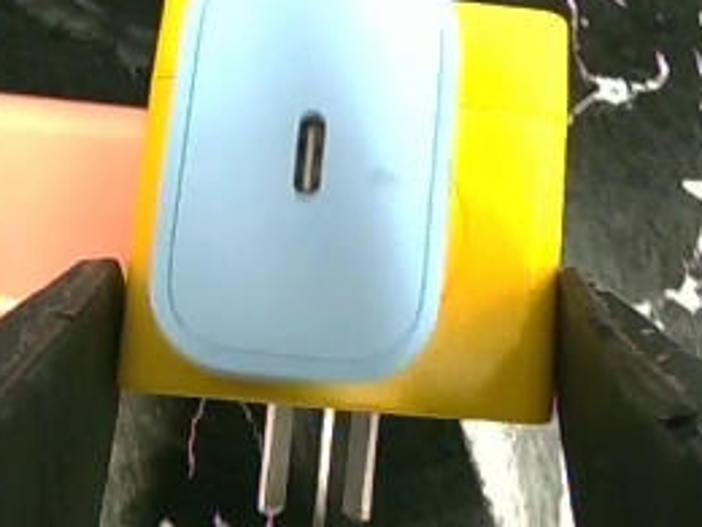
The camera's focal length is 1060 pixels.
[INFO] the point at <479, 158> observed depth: 143 millimeters
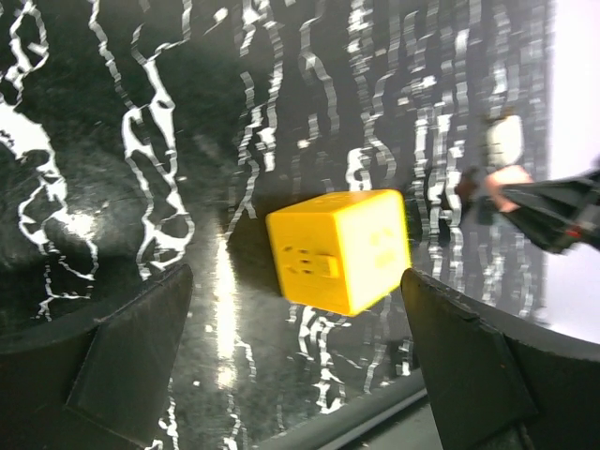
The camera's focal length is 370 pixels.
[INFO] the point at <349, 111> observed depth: 281 millimeters
